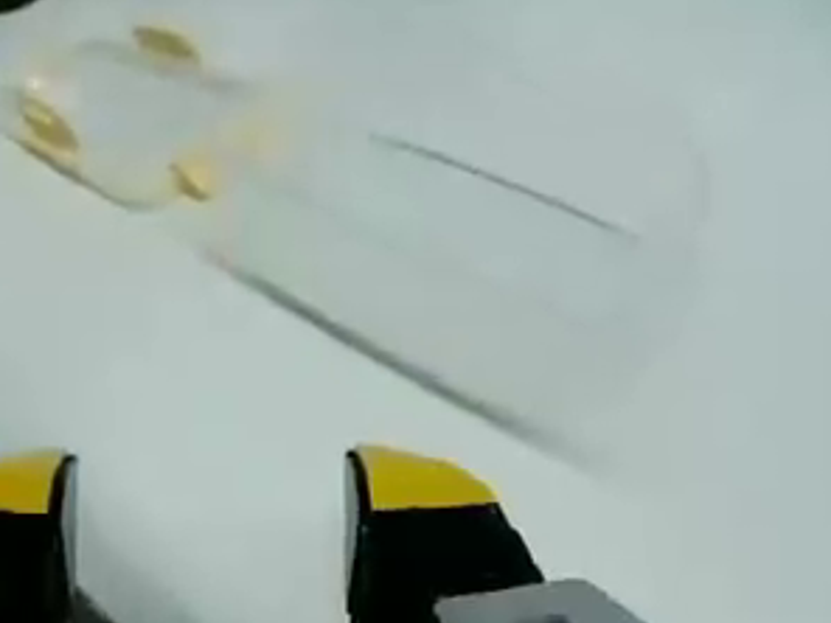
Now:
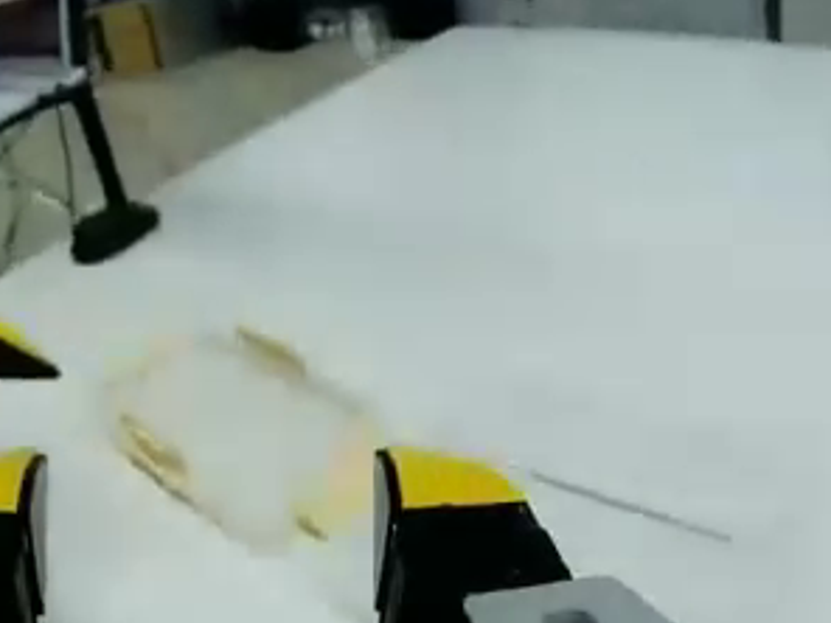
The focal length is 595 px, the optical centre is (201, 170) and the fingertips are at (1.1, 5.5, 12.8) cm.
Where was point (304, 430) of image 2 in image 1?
[196, 111]
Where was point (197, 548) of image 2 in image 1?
[79, 212]
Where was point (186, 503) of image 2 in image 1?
[70, 177]
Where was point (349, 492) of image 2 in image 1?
[234, 153]
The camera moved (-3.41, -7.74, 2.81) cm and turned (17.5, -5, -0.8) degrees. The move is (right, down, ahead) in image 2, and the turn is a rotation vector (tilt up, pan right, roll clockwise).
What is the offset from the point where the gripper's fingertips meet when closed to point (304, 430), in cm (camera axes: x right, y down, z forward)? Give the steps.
Match in image 1: (196, 111)
Lens distortion: too large to triangulate
Depth ≈ 31.4 cm
Right of the camera ≈ 5.9 cm
Down from the camera ≈ 14.9 cm
Offset = (right, down, depth) − fingertips = (5.9, 14.9, 31.4) − (1.1, 5.5, 12.8) = (4.8, 9.4, 18.6) cm
Is that point where the fingertips would close? no
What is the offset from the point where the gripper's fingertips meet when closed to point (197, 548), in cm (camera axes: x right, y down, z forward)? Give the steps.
Match in image 1: (79, 212)
Lens distortion: too large to triangulate
Depth ≈ 25.4 cm
Right of the camera ≈ -0.2 cm
Down from the camera ≈ 18.9 cm
Offset = (right, down, depth) − fingertips = (-0.2, 18.9, 25.4) − (1.1, 5.5, 12.8) = (-1.3, 13.4, 12.6) cm
Is that point where the fingertips would close? no
